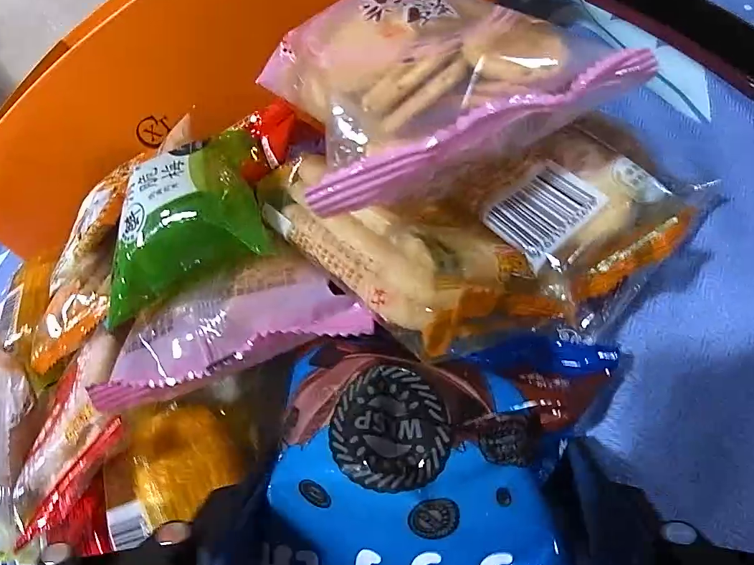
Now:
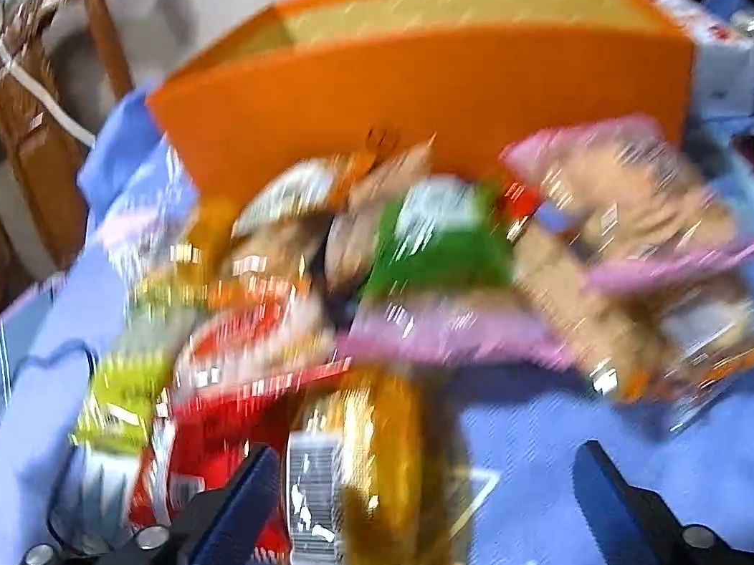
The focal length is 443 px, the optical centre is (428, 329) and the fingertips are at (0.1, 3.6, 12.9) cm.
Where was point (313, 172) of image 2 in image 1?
[98, 194]
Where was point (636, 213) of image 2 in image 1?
[392, 77]
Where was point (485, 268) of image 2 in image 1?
[232, 238]
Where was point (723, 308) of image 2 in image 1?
[587, 181]
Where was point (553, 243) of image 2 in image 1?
[316, 166]
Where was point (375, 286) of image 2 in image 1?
[119, 312]
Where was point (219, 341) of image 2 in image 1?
[34, 431]
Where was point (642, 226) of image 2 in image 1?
[402, 90]
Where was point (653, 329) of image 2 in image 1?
[484, 236]
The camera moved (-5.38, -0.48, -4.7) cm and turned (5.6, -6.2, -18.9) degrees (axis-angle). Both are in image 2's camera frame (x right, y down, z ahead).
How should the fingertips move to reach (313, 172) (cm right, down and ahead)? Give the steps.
Same point in image 1: (98, 194)
Lens distortion: too large to triangulate
Depth by eye ≈ 22.8 cm
Right of the camera ≈ -6.3 cm
Down from the camera ≈ -8.7 cm
From the fingertips = (right, down, depth) − fingertips = (-6.3, -8.7, 22.8) − (0.1, 3.6, 12.9) = (-6.4, -12.3, 9.9) cm
Between the fingers? no
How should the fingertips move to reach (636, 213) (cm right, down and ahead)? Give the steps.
Same point in image 1: (392, 77)
Lens distortion: too large to triangulate
Depth by eye ≈ 13.7 cm
Right of the camera ≈ 7.2 cm
Down from the camera ≈ -4.0 cm
From the fingertips = (right, down, depth) − fingertips = (7.2, -4.0, 13.7) − (0.1, 3.6, 12.9) = (7.1, -7.6, 0.8) cm
Between the fingers? no
